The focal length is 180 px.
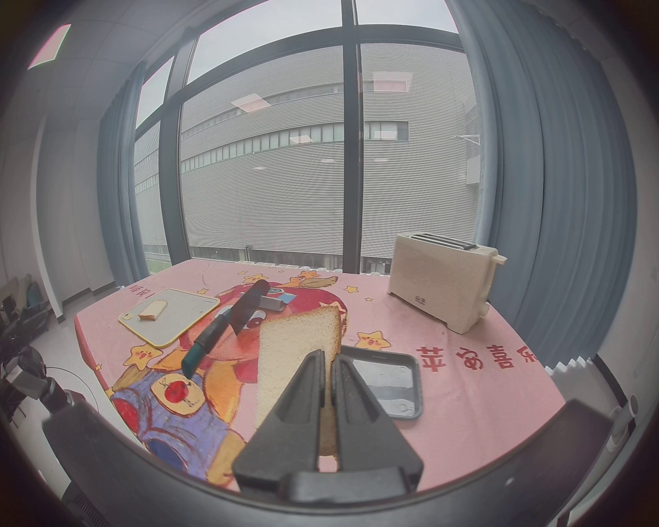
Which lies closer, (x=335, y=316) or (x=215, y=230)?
(x=335, y=316)

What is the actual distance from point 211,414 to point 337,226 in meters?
0.887

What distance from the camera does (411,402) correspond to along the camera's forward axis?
17.9 centimetres

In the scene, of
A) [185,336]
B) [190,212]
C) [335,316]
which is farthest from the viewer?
[190,212]

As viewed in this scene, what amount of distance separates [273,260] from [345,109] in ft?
3.018

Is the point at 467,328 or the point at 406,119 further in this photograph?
the point at 406,119

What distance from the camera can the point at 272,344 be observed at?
4.00 inches

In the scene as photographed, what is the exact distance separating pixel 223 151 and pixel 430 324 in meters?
1.395

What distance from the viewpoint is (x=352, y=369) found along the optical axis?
7.6 centimetres

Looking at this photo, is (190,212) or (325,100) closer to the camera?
(325,100)

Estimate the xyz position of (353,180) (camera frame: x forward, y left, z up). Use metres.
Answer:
(0.746, -0.112, 0.370)

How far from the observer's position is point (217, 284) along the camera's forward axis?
0.515 meters

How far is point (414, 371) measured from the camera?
0.223 meters

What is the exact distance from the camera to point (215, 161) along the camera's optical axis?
994 millimetres

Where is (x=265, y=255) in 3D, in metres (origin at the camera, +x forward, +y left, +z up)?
(1.113, 0.398, 0.058)

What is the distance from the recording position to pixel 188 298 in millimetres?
419

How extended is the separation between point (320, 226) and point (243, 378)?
0.827 metres

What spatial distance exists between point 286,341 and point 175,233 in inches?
67.29

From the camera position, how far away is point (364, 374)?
229mm

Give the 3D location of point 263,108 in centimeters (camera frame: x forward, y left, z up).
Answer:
(80.2, 36.9, 89.9)

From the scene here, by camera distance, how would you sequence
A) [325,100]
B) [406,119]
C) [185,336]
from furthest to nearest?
[325,100], [406,119], [185,336]

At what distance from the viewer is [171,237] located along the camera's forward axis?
1183 mm

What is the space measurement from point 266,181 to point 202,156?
63.5cm
